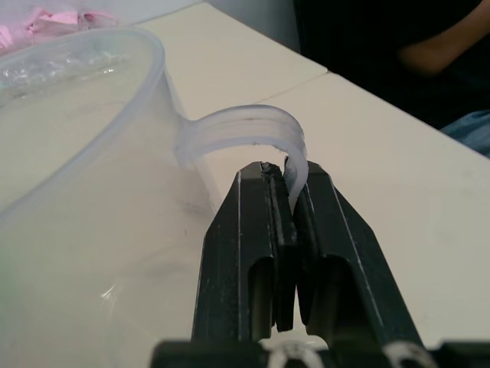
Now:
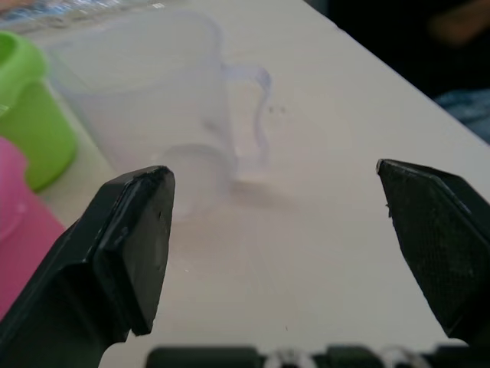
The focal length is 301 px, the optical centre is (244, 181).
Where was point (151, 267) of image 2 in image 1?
on the gripper
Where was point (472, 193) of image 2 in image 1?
on the gripper
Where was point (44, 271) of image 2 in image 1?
on the gripper
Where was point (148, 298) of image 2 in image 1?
on the gripper
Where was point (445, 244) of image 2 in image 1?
on the gripper
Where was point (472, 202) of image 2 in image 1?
on the gripper
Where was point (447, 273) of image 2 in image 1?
on the gripper
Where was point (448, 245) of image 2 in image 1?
on the gripper
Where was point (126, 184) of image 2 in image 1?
on the gripper
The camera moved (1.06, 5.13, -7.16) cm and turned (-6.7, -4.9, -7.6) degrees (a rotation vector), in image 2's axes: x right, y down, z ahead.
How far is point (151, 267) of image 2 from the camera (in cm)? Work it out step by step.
In image 1: it moves with the camera, so can't triangulate
Depth ≈ 7.1 cm
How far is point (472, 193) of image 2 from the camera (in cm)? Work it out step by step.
In image 1: it moves with the camera, so can't triangulate
Depth ≈ 6.6 cm
